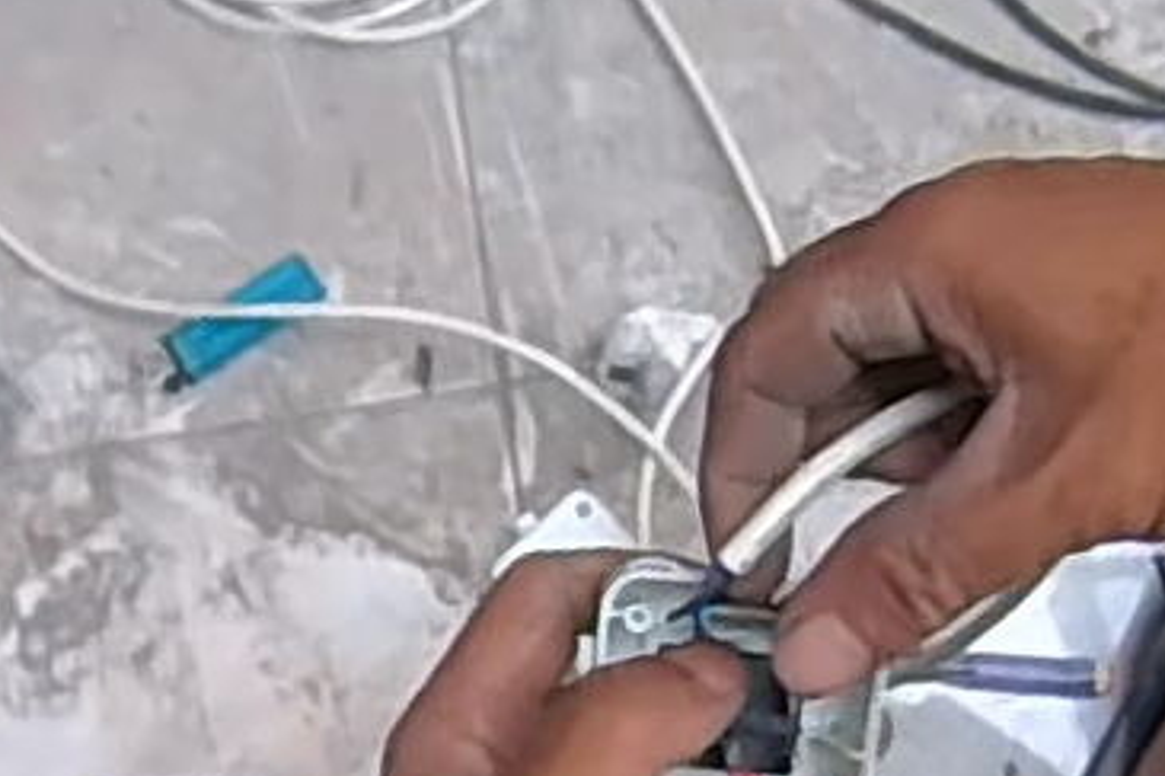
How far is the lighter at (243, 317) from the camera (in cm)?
80.4
